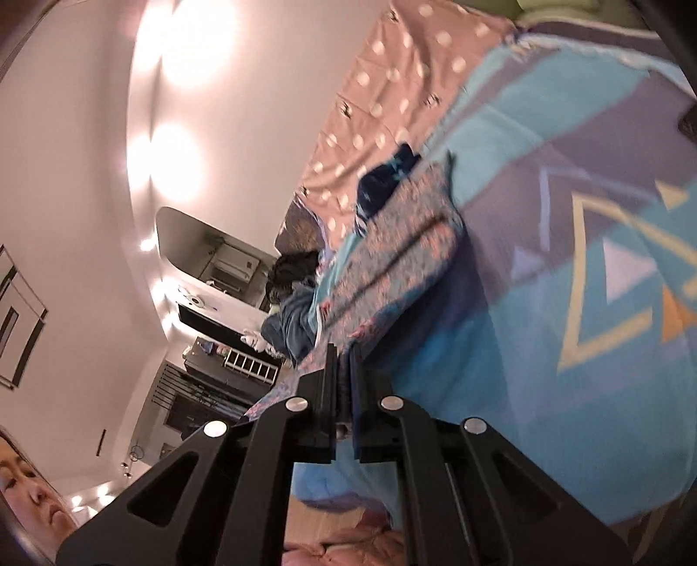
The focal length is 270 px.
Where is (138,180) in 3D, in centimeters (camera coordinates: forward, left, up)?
(180.8, 194.2, 95.1)

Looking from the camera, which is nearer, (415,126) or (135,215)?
(415,126)

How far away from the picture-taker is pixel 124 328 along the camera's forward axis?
2.816 m

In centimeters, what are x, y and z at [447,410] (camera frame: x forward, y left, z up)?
(19.2, -8.4, -10.6)

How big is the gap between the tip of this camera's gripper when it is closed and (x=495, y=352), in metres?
0.124

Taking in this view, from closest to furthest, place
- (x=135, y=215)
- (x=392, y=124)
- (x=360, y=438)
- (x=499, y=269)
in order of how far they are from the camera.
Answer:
1. (x=360, y=438)
2. (x=499, y=269)
3. (x=392, y=124)
4. (x=135, y=215)

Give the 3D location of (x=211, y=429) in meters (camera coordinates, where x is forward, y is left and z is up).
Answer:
(0.064, 0.040, -0.044)

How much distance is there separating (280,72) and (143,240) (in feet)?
7.819

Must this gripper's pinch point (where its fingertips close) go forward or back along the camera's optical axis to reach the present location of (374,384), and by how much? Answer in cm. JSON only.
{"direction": "back", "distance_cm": 3.5}

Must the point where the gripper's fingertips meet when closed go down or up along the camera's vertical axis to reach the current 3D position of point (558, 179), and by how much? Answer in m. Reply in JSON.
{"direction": "up", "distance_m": 0.134}

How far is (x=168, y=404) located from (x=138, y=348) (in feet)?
5.222

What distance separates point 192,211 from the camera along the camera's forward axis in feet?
7.184

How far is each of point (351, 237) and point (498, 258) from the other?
91.5 cm

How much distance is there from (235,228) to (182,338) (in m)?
3.471

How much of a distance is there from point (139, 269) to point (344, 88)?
314.1 cm

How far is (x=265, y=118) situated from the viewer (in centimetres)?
144.6

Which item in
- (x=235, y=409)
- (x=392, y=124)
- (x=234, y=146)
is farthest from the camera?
(x=235, y=409)

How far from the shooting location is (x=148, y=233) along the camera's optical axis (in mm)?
2426

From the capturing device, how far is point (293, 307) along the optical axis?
1.390m

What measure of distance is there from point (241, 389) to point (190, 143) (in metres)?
3.956

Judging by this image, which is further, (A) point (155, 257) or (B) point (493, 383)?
(A) point (155, 257)

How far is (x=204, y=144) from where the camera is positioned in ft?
5.424

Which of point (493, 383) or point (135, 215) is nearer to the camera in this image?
point (493, 383)

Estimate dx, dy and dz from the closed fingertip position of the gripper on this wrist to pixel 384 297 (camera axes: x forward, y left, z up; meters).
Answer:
(0.291, -0.060, 0.014)

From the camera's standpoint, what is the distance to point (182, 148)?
1.689 metres

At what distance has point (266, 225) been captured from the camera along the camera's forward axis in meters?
2.126

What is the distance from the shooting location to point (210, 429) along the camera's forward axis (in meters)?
0.064
